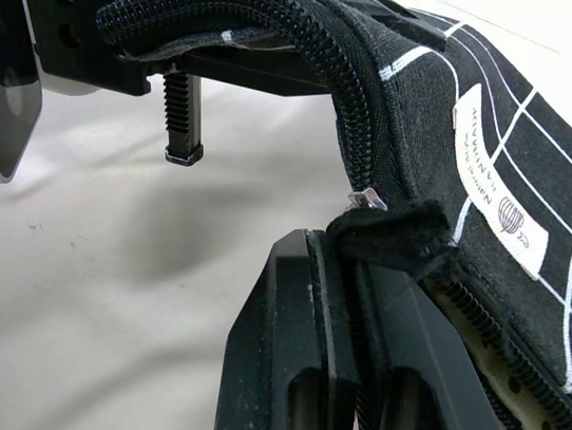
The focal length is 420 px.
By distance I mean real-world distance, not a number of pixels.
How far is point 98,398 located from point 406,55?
155mm

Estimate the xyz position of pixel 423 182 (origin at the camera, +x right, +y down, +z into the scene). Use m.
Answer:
(0.026, -0.006, 0.079)

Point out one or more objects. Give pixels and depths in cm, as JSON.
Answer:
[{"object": "grid pouch", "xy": [500, 159], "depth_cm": 12.3}]

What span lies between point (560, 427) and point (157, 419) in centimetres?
12.4

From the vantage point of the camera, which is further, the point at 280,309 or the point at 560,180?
the point at 560,180

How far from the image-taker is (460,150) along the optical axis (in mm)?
100

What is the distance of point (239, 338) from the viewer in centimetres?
6.4

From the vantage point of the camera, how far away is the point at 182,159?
16.0cm

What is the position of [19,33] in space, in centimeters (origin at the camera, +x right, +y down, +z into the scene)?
(-6.0, -4.1, 9.1)

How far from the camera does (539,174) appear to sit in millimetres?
138

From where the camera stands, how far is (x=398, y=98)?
0.08 meters

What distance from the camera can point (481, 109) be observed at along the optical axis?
0.12 meters

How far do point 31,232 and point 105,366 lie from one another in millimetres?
84

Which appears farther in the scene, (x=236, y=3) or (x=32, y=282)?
(x=32, y=282)

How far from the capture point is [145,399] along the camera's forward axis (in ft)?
0.50

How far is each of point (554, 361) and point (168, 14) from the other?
10.6 cm

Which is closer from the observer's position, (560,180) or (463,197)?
(463,197)

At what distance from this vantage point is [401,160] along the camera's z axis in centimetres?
7.5
